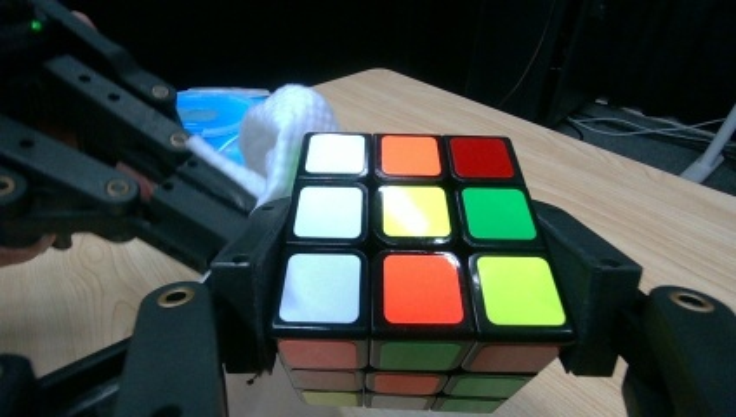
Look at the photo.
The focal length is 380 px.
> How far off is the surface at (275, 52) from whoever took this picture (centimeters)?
I'd say 104 cm.
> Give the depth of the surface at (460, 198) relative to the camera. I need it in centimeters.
It's roughly 8 cm from the lens.
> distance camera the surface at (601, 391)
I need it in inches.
Maybe 8 in.
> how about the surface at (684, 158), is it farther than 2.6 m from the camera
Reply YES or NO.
NO.
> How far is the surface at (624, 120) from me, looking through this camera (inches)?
About 71 in.
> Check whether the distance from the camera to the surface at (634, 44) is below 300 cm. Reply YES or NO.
YES.
